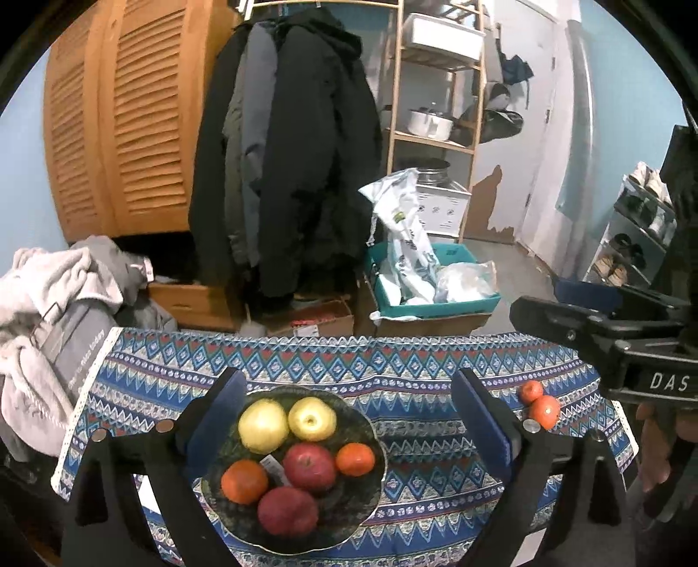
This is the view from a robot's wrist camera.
- What's the depth to the wooden shelf seen at (x=435, y=142), in cm?
- 70.4 cm
- Which of these is closer to the viewer: the dark red fruit seen at (x=288, y=510) or the surface at (x=525, y=235)?
- the dark red fruit seen at (x=288, y=510)
- What is the distance between the camera and the surface at (x=144, y=186), in cm?
- 55.6 cm
- I want to know how far the red apple seen at (x=309, y=467) is from the surface at (x=367, y=496). Report lengths in cm.
- 9.1 cm
- If I drew a straight line from the surface at (x=282, y=222) to the patterned blue tablecloth seen at (x=418, y=375), how long would it be, in cm?
- 40.8 cm
- What's the as-the-crow-flies distance from the wooden shelf seen at (x=435, y=142) to the dark red fruit seen at (x=288, y=510), in cm?
- 92.3 cm
- Does the red apple seen at (x=309, y=467) lie beyond 47 cm of the camera? Return a boolean.
- false
- Is the surface at (x=563, y=233) less than 70 cm from the camera? Return a boolean.
- false
